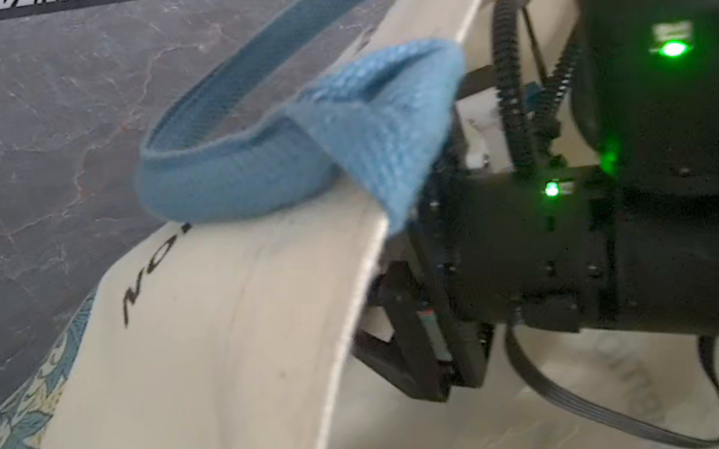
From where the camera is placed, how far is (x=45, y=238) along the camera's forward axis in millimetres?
341

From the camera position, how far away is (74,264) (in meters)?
0.340

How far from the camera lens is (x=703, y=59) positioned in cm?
14.1

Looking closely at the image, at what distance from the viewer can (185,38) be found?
45.9cm

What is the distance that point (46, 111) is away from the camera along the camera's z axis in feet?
1.261

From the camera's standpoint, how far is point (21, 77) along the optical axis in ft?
1.284

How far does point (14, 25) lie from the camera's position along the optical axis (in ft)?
1.345
